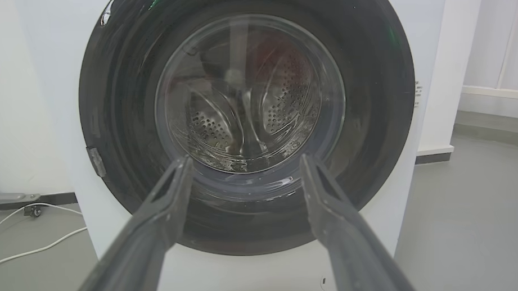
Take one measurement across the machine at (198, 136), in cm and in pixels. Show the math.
Real size ≈ 59.2 cm
Endpoints: (58, 136), (418, 136)
Apparent size = 418 - 58 = 360 px
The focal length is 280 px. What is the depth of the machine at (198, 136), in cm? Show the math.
Depth = focal length × real size / apparent size = 280 × 59.2 / 360 = 46.0 cm
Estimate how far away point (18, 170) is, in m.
1.03
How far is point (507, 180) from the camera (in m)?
1.07
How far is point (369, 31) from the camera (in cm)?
37.3
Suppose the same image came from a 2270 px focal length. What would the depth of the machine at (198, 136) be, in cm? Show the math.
Depth = focal length × real size / apparent size = 2270 × 59.2 / 360 = 373.3 cm
